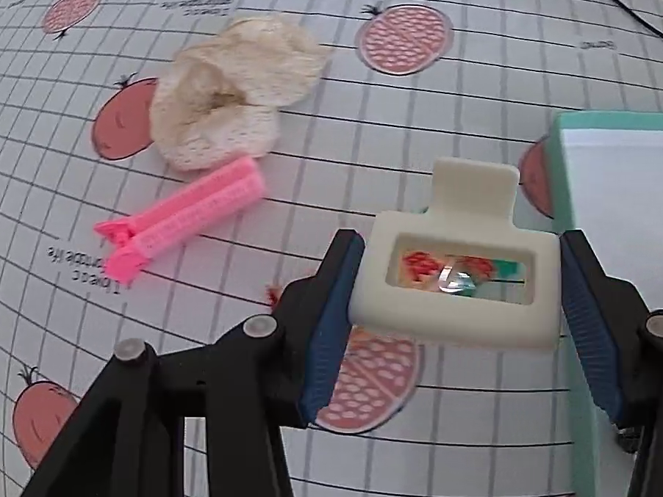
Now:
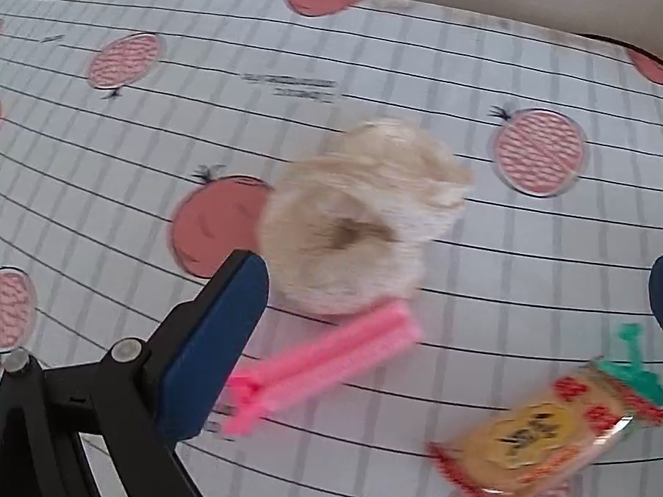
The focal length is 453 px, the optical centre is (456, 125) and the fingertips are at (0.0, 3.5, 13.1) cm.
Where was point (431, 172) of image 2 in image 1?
[288, 49]
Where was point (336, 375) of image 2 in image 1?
[189, 222]
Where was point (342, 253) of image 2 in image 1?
[207, 118]
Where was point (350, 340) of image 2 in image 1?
[203, 190]
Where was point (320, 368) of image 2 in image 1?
[179, 213]
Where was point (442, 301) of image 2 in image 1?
[296, 163]
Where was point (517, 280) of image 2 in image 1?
[368, 145]
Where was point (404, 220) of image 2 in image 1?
[251, 82]
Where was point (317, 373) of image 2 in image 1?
[176, 217]
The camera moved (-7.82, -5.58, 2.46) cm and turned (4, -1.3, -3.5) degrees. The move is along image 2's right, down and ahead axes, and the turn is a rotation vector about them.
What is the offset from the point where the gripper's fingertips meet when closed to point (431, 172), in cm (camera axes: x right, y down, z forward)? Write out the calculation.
Match in image 1: (288, 49)
Lens distortion: too large to triangulate
Depth by eye ≈ 23.5 cm
Right of the camera = (x − centre x) × depth / focal length = (431 − 456) × 23.5 / 453 = -1.3 cm
Down from the camera = (y − centre y) × depth / focal length = (172 − 125) × 23.5 / 453 = 2.4 cm
Offset = (right, down, depth) − fingertips = (-1.3, 2.4, 23.5) − (0.0, 3.5, 13.1) = (-1.3, -1.1, 10.4) cm
If I closed now, would that point be between the fingertips? no
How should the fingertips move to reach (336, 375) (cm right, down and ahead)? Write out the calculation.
Match in image 1: (189, 222)
Lens distortion: too large to triangulate
Depth by eye ≈ 16.9 cm
Right of the camera ≈ -5.2 cm
Down from the camera ≈ 10.8 cm
Offset = (right, down, depth) − fingertips = (-5.2, 10.8, 16.9) − (0.0, 3.5, 13.1) = (-5.2, 7.3, 3.8) cm
If I closed now, would that point be between the fingertips? no
